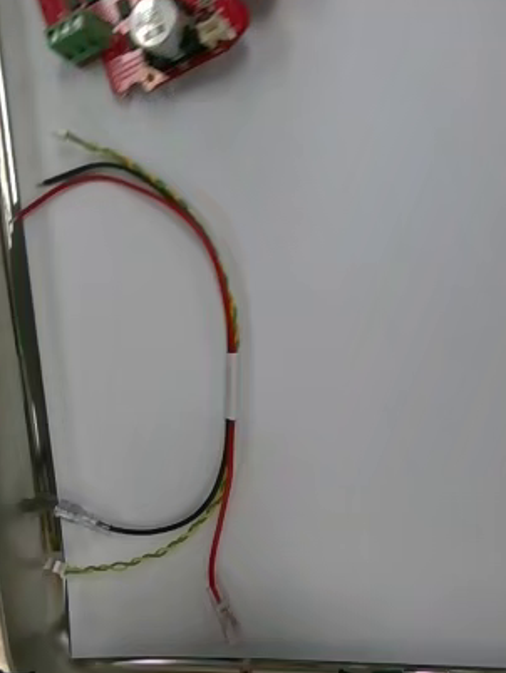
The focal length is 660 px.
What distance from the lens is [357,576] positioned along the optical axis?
9.07 inches

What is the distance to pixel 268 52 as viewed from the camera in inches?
8.56

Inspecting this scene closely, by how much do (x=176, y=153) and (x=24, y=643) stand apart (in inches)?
7.23

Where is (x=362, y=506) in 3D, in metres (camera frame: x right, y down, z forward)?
(0.037, 0.058, 0.228)

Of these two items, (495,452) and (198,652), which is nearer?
(495,452)

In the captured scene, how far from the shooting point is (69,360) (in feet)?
0.784

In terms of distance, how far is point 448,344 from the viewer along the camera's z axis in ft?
0.716

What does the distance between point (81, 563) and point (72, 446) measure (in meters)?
0.047

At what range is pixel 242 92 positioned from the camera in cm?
22.0

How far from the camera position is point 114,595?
245mm

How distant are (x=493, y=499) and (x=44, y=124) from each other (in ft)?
0.655

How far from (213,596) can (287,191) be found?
14.7 cm

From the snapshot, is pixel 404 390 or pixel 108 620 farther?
pixel 108 620

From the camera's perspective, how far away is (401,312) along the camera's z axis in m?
0.219

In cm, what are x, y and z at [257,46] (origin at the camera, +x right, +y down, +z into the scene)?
(0.1, -9.3, 21.8)

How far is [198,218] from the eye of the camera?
226mm
